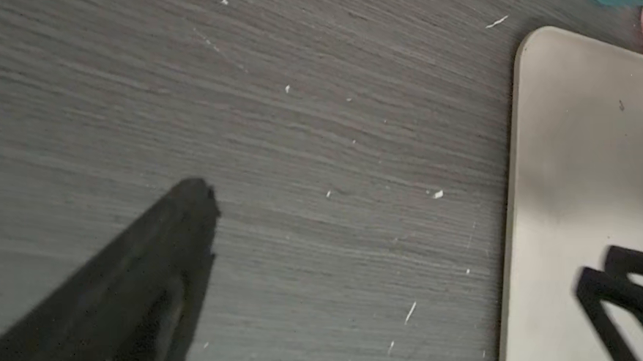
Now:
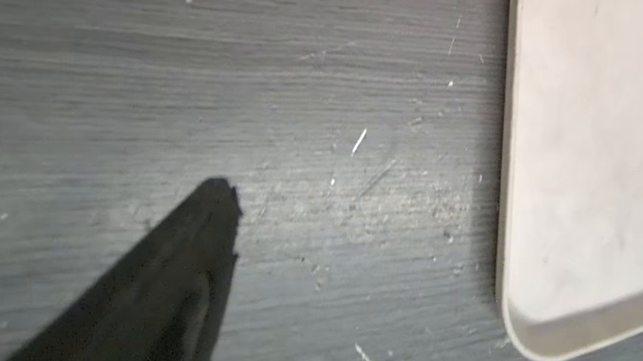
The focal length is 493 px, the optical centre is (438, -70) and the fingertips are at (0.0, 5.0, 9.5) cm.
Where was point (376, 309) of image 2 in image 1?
out of view
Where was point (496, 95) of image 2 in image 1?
[496, 283]
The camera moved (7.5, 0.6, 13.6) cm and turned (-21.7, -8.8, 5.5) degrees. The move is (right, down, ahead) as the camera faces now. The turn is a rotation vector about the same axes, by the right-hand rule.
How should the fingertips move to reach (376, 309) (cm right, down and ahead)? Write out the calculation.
Same point in image 1: out of view, so can't triangulate
Depth by eye ≈ 19.3 cm
Right of the camera ≈ -2.4 cm
Down from the camera ≈ 13.9 cm
Offset = (right, down, depth) - fingertips = (-2.4, 13.9, 19.3) - (0.0, 5.0, 9.5) = (-2.4, 8.9, 9.8) cm
Between the fingers? no
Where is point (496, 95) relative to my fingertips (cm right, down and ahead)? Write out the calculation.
Same point in image 1: (496, 283)
Lens distortion: small
Without the rotation = (496, 283) rotated by (21.7, 8.8, -5.5) degrees = (581, 49)
Disparity in x = 581 - 496 = 85 px
Pixels from centre = 581 - 438 = 143 px
Depth = (focal length · move right - pixels from centre · move ahead) / disparity = (493 · 7.5 - 143 · 13.6) / 85 = (3697.5 - 1944.8) / 85 = 1752.7 / 85 = 20.6 cm
Right of the camera ≈ 2.5 cm
Down from the camera ≈ 6.5 cm
Offset = (right, down, depth) - fingertips = (2.5, 6.5, 20.6) - (0.0, 5.0, 9.5) = (2.5, 1.5, 11.1) cm
Between the fingers? no
